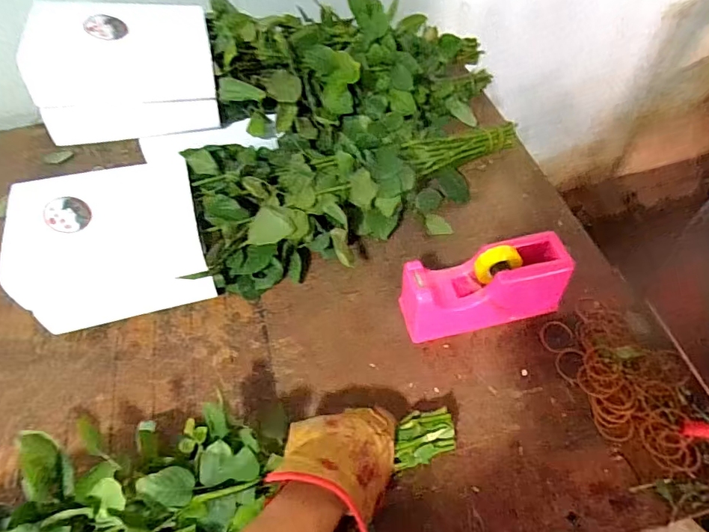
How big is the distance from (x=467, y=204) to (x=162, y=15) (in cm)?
50.6

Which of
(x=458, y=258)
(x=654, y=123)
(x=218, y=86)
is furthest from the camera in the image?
(x=654, y=123)

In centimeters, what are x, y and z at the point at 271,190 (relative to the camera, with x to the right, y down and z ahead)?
(-11.1, -10.1, 62.6)

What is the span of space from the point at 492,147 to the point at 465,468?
496 millimetres

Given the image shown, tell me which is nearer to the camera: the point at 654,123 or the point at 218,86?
the point at 218,86

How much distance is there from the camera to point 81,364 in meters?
0.608

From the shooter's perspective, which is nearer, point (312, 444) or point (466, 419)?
point (312, 444)

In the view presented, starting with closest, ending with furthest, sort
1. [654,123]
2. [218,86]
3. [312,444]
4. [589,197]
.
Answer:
[312,444]
[218,86]
[654,123]
[589,197]

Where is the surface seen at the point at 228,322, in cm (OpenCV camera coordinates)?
(-16.9, 7.5, 63.3)

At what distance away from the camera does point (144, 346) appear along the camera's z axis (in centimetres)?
61.9

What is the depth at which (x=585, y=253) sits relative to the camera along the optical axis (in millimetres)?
664

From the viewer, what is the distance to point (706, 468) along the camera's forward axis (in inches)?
19.42

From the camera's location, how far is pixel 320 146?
0.701m

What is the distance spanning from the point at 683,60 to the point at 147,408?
5.387ft

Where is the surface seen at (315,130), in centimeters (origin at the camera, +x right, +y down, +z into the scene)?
(-5.8, -20.5, 70.2)

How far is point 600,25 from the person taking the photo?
1240 mm

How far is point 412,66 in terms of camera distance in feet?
2.341

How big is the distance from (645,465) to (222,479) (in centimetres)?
43.6

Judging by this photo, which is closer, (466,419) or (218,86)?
(466,419)

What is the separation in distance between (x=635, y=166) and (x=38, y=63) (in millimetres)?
1760

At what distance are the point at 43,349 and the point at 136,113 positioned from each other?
33.6 cm

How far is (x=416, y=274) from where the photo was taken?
0.544 metres

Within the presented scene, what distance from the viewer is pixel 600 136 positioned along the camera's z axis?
1.490 meters
